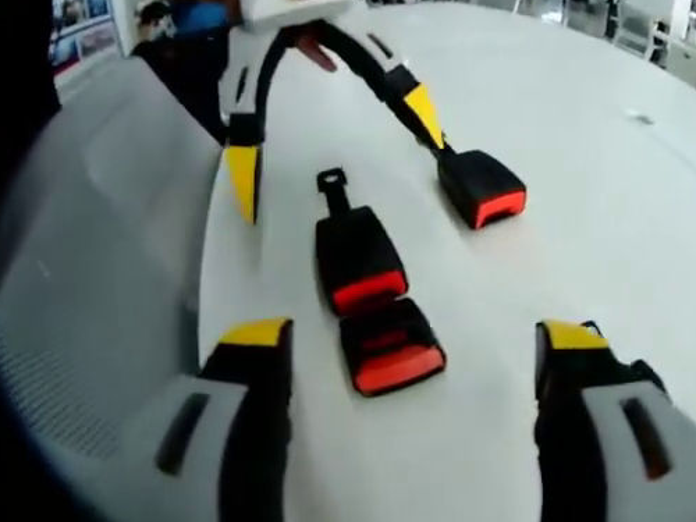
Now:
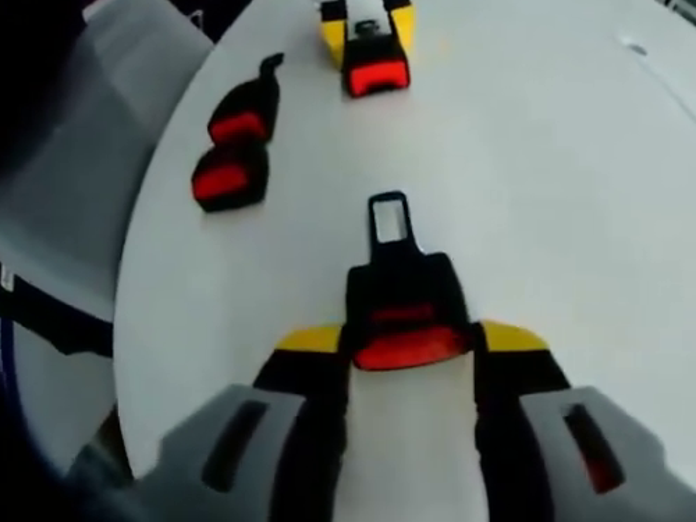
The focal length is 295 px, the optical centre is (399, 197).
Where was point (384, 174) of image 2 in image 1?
[547, 308]
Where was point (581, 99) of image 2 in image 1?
[636, 191]
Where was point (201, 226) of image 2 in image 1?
[352, 409]
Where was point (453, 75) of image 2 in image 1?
[543, 191]
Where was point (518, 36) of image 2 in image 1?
[563, 134]
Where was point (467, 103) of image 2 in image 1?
[570, 220]
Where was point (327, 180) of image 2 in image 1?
[499, 327]
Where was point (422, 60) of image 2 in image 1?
hidden
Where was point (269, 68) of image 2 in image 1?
[336, 190]
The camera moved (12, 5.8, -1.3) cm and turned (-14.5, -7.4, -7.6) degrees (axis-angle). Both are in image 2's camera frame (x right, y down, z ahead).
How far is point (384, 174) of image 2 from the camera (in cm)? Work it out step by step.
Match in image 1: (547, 308)
Lens distortion: too large to triangulate
Estimated depth ~ 18.1 cm
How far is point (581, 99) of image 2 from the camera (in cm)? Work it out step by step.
Match in image 1: (636, 191)
Lens distortion: too large to triangulate
Estimated depth ~ 20.9 cm
